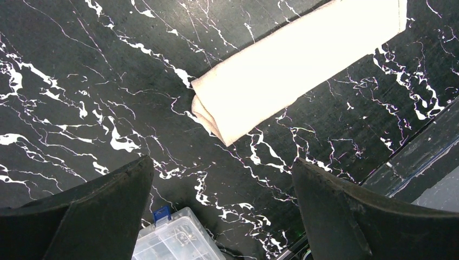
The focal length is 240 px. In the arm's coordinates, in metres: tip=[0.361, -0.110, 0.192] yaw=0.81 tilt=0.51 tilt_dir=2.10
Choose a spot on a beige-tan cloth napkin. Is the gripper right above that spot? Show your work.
Beige-tan cloth napkin: pixel (257, 82)
Going straight down, the gripper lands at: (204, 101)
Offset right in the image ≈ 0.066 m
Offset up in the image ≈ 0.019 m
Image right, in the arm's axes = (cos(yaw), sin(yaw)) = (cos(0.81), sin(0.81)) = (0.689, 0.724)
Image up, in the arm's axes = (-sin(yaw), cos(yaw)) = (-0.724, 0.689)
Move = offset right · image right + offset up · image up = 0.066 · (0.689, 0.724) + 0.019 · (-0.724, 0.689) = (0.032, 0.061) m
Goal = tip + move = (0.361, -0.110) + (0.032, 0.061) = (0.393, -0.049) m
Distance to move = √(0.032² + 0.061²) = 0.069 m
Lined up (within 0.02 m)? 0.069 ≥ 0.02, so no
